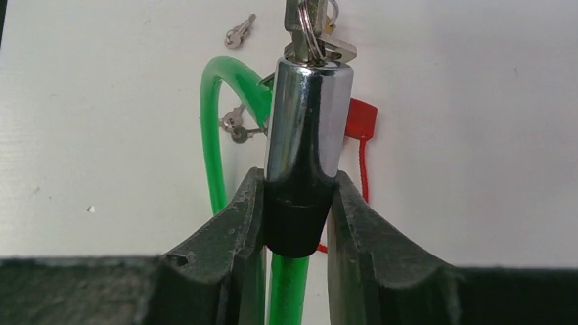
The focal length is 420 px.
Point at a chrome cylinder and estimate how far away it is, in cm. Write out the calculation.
Pixel: (312, 88)
Opposite edges: (266, 153), (337, 162)
Size in the image = sqrt((337 - 266)^2 + (162 - 153)^2) = 72 px
Real size: about 2.0 cm
Distance = focal length * real size / size in the image = 420 * 2.0 / 72 = 11.7 cm
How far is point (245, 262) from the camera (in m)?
0.079
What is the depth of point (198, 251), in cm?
8.0
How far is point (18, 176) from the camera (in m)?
0.299
